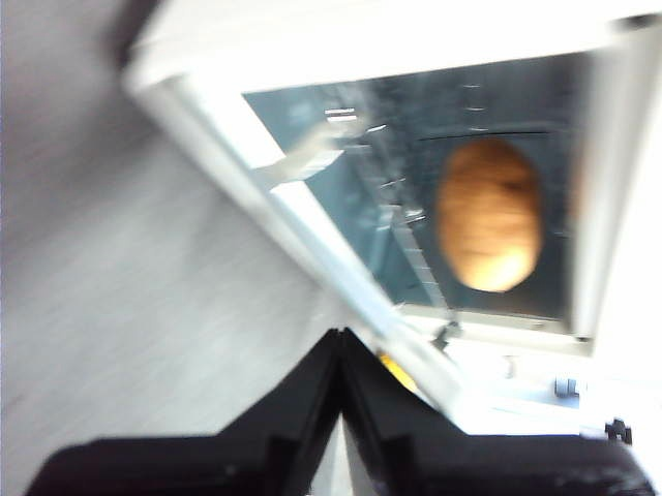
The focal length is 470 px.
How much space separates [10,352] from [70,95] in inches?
4.16

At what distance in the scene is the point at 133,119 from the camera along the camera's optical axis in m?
0.224

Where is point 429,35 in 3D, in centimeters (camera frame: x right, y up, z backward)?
(2.6, 6.1, -13.6)

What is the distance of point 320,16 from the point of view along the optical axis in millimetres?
139

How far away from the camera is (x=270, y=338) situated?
13.10 inches

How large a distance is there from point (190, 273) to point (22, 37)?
131 millimetres

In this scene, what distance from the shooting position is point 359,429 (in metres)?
0.090

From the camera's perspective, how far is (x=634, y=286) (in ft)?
0.778

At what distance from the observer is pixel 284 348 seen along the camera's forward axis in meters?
0.350

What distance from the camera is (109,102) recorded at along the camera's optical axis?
21.2 cm

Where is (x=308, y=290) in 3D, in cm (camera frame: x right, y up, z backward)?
(-2.4, -3.4, -37.9)

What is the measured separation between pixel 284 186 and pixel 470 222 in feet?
0.340

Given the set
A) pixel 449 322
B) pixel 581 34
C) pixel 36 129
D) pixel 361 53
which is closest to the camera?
pixel 581 34

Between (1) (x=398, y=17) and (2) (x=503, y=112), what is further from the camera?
(2) (x=503, y=112)

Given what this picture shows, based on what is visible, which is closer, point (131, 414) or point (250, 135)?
point (250, 135)

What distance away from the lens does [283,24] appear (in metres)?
0.145

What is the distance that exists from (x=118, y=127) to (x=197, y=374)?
0.456 feet
